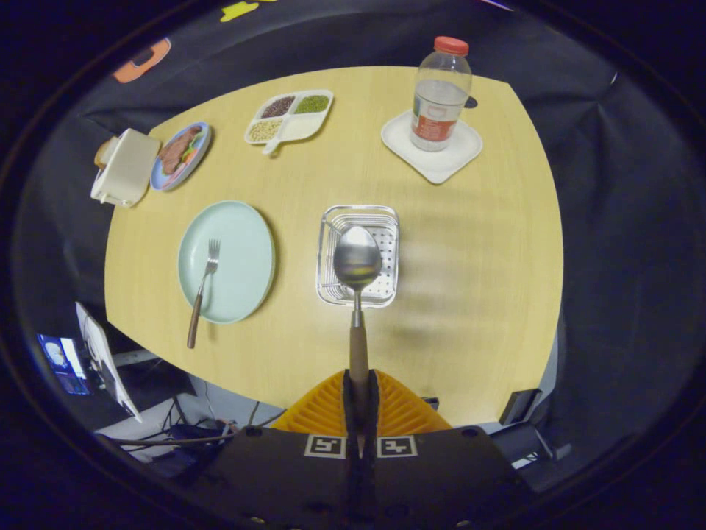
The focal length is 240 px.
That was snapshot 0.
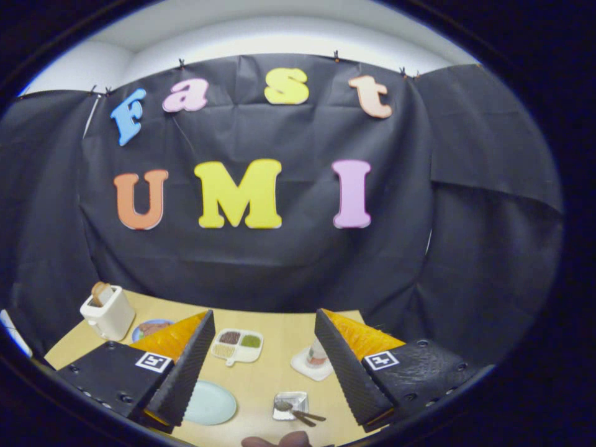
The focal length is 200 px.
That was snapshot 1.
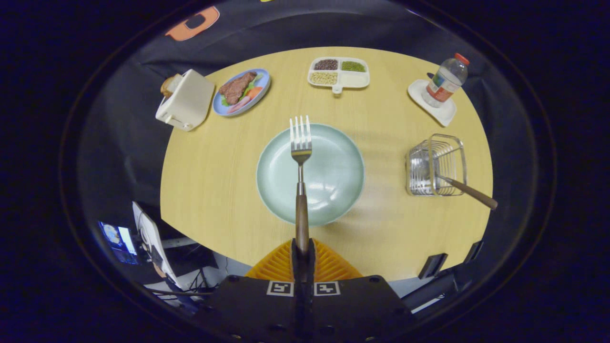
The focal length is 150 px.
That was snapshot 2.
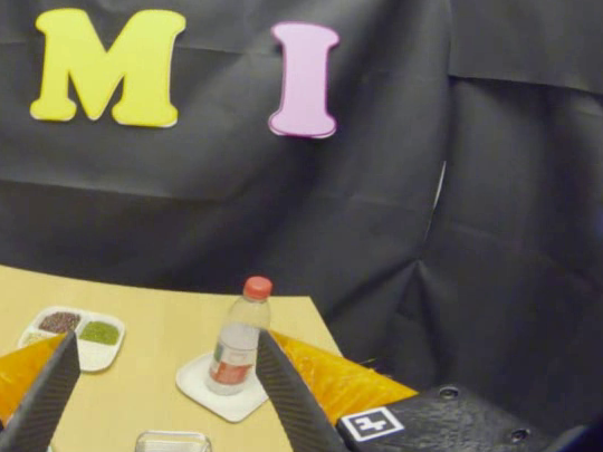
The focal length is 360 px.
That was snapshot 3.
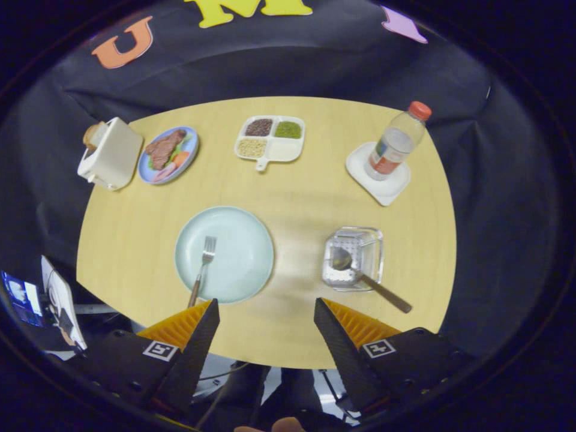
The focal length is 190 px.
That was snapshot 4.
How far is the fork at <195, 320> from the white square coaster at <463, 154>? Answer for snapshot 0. approximately 49.4 centimetres
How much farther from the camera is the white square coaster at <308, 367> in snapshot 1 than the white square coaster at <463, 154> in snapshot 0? 12.8 centimetres
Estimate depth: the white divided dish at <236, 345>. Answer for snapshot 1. approximately 50.2 centimetres
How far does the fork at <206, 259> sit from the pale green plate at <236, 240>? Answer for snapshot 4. approximately 7.4 centimetres
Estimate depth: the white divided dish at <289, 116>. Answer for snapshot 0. approximately 34.1 centimetres
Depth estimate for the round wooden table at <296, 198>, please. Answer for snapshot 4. approximately 38.4 centimetres
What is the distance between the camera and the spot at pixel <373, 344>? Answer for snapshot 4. approximately 6.7 centimetres
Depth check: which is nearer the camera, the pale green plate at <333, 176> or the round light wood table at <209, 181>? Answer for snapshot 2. the pale green plate
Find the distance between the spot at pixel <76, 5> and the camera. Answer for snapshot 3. approximately 51.8 centimetres
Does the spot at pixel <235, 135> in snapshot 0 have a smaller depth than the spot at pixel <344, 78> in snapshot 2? nope
